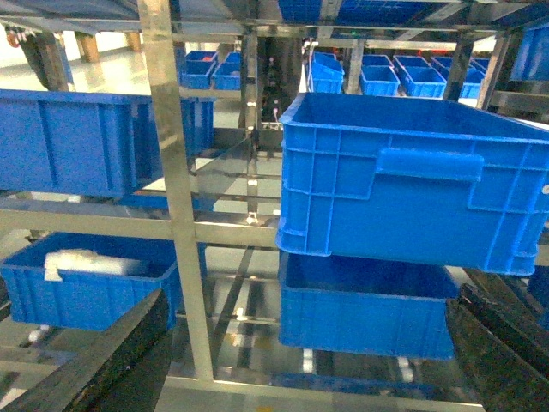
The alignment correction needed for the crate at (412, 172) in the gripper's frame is 5.2 inches to the right and 3.2 inches down.
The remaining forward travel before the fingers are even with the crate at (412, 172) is 10.7 inches.
